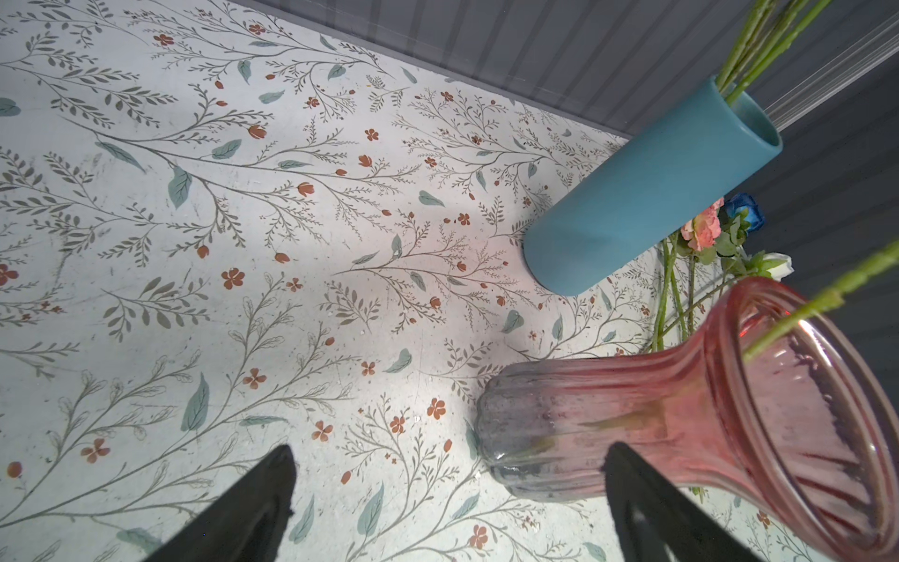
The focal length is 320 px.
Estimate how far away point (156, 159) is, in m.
0.270
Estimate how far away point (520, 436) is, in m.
0.223
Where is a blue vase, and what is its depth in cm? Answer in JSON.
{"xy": [710, 143], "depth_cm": 21.7}
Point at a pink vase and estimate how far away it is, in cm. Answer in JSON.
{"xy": [782, 430], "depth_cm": 14.9}
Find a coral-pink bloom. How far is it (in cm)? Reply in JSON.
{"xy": [700, 231], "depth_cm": 48.2}
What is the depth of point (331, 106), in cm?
36.4
